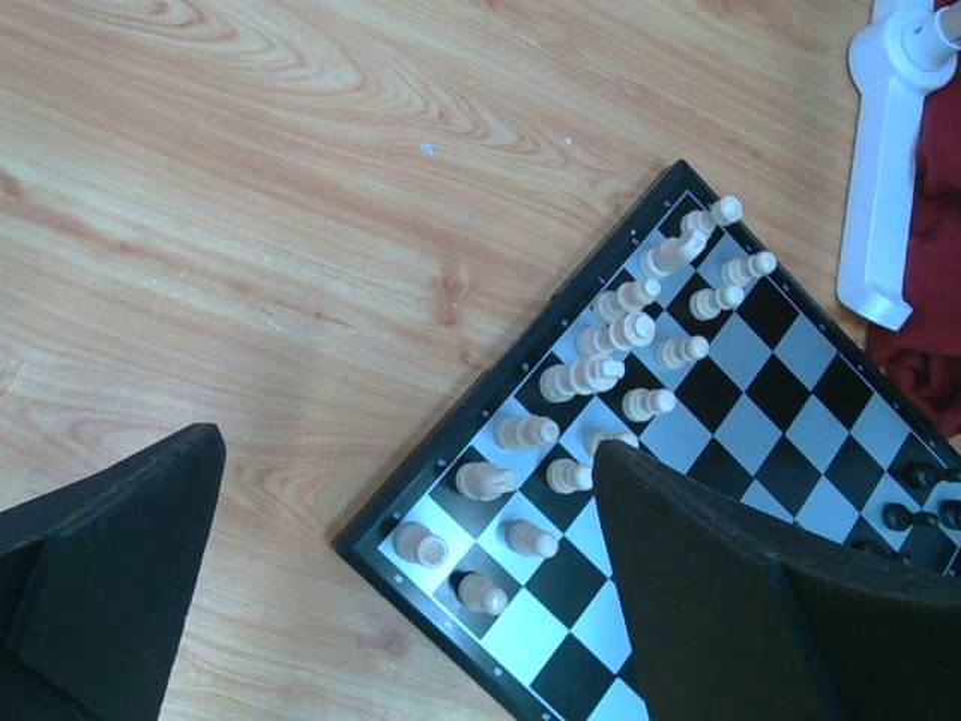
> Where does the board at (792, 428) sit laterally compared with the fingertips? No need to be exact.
21 centimeters right
